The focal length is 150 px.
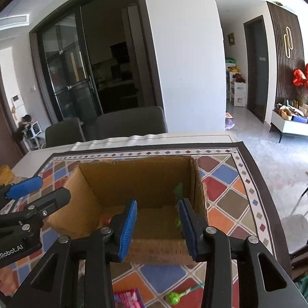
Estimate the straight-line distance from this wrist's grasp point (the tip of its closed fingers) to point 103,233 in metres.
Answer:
0.065

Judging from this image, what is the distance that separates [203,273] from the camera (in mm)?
189

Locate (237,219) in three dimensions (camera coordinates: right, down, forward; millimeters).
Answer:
(185, 144, 262)

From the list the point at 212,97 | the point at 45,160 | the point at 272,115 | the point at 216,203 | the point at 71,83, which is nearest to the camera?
the point at 216,203

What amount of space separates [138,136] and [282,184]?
4.914 feet

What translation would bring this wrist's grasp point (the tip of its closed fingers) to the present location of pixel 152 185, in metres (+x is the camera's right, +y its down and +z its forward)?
(-0.007, 0.016, 0.154)

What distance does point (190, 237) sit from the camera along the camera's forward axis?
2.93 inches

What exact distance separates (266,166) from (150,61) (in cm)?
161.9

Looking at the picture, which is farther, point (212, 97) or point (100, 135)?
point (212, 97)

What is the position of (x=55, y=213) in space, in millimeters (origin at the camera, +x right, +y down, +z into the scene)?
(-161, 94, 185)

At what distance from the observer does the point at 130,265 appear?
0.223 metres

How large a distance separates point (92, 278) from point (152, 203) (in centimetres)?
28.1

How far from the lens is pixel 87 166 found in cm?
27.2

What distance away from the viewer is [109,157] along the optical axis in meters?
0.562

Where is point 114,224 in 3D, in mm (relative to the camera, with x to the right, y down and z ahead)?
(-26, 46, 85)

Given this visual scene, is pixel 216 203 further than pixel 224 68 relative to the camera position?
No

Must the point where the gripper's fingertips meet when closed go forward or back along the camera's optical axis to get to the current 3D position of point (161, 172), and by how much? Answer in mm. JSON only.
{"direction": "forward", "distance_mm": 135}

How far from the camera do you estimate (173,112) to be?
133.7 cm

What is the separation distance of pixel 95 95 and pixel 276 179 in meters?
2.164

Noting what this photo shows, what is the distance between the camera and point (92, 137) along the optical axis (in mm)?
1646

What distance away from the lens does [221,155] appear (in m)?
0.460

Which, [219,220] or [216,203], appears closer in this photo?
[219,220]

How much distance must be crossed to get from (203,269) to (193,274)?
0.069ft

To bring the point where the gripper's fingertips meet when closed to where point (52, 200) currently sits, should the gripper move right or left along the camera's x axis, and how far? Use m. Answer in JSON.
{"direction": "left", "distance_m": 0.096}

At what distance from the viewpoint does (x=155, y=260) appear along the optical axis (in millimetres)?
182

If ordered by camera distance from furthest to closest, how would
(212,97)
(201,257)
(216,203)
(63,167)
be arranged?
(212,97) → (63,167) → (216,203) → (201,257)

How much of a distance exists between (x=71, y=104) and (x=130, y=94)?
175.7 cm
